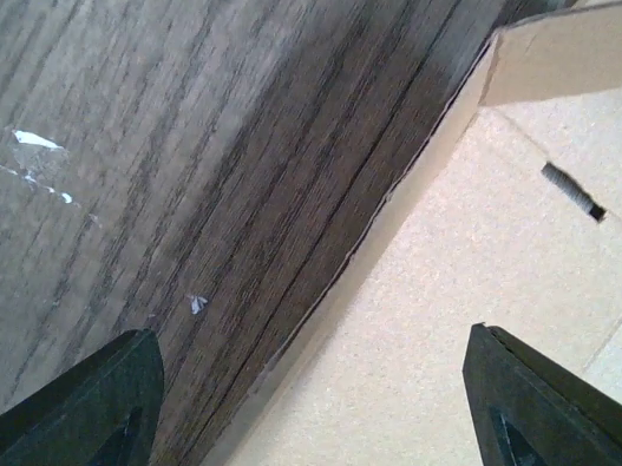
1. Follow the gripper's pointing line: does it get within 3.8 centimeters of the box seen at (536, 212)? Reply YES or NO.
NO
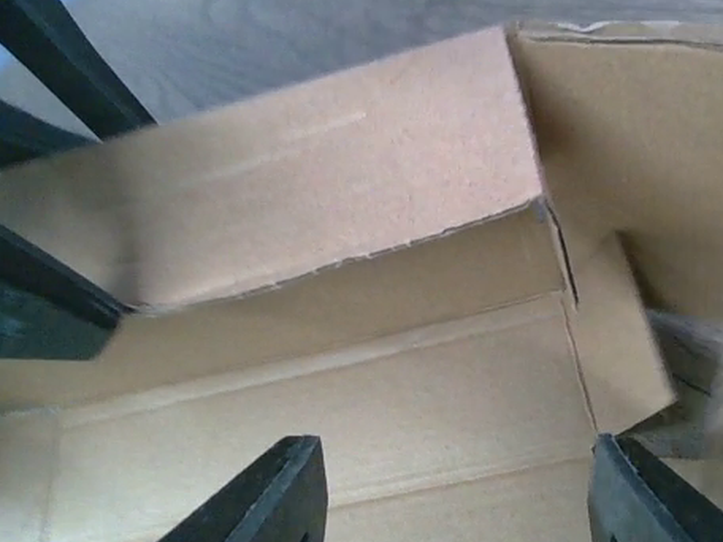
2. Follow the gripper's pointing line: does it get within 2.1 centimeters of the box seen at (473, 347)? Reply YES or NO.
NO
